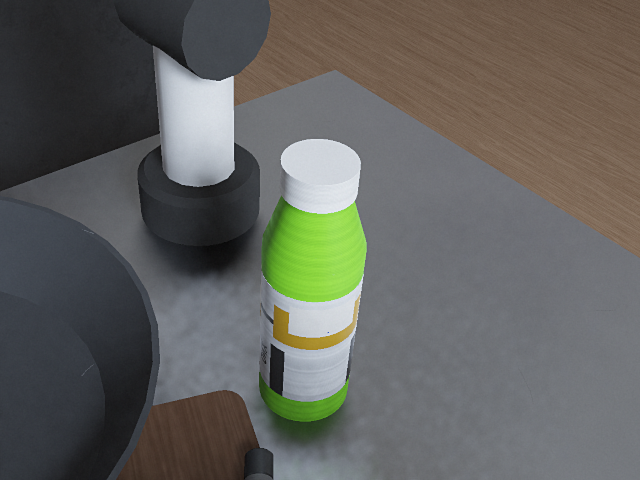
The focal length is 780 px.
What is the distance between the camera and the bottle at (311, 281) (metres)? Answer in JSON.
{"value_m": 0.302}
Checking: how far is the surface at (94, 295) from my camera right now (metres)? Answer in JSON.
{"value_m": 0.376}
Give me the range from the camera to the surface at (168, 118). I need it in metres. Answer in JSON.
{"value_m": 0.409}
